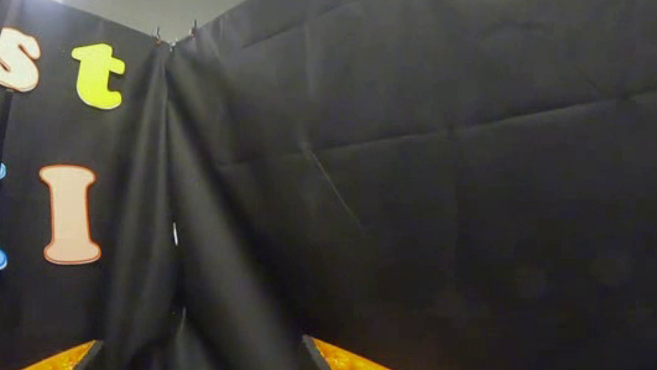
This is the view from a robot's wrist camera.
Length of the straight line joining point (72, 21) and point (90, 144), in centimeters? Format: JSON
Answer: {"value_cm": 44.6}
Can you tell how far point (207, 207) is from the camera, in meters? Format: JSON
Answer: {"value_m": 1.015}
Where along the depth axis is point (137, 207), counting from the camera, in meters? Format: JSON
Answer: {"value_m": 1.024}
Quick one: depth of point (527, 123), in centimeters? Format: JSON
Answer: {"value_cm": 58.5}
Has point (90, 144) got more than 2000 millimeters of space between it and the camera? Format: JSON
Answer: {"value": false}
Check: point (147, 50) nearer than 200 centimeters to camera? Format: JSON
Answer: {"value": true}
